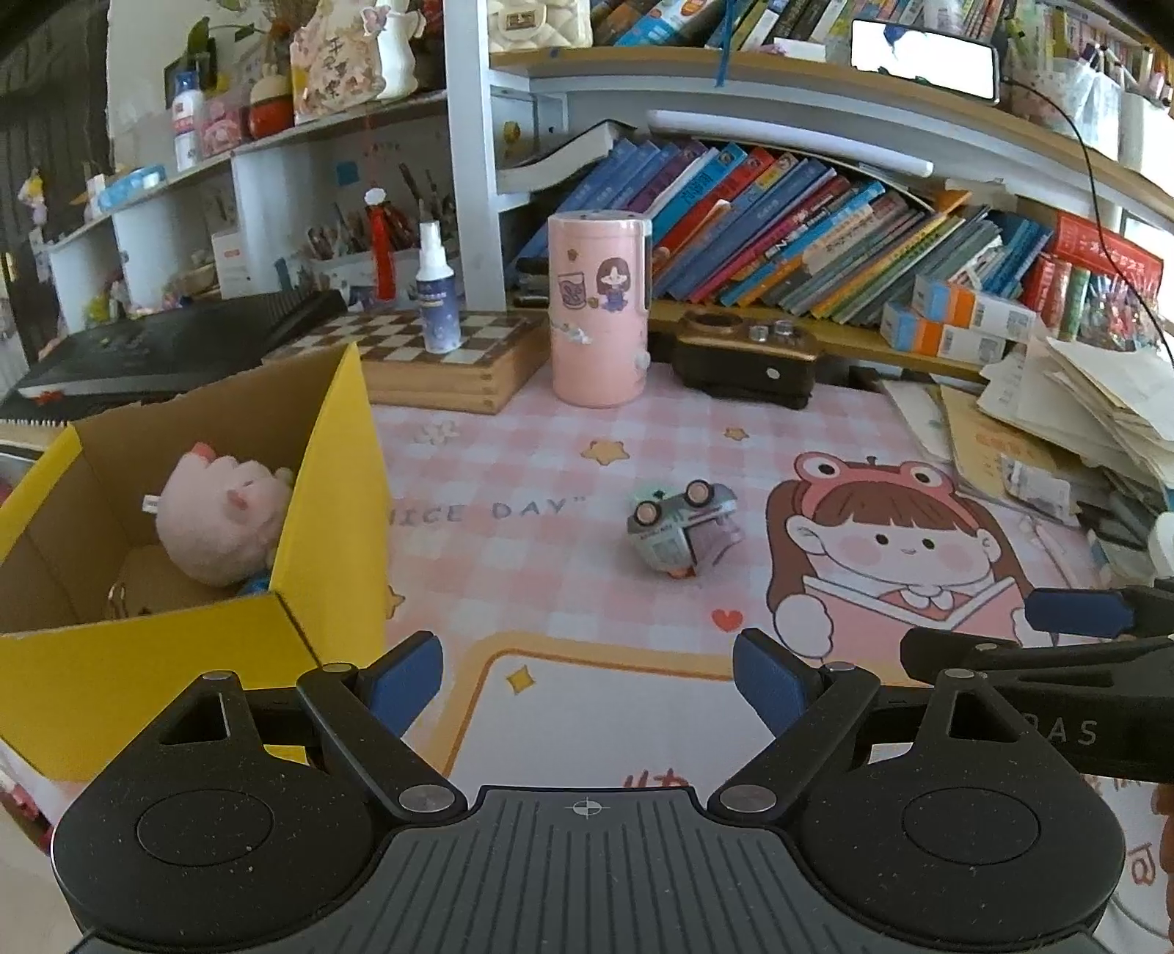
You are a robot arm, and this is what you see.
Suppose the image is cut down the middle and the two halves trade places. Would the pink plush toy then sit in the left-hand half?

No.

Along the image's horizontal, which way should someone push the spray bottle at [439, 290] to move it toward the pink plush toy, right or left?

Left.

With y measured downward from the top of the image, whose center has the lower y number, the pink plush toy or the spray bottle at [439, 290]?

The spray bottle.

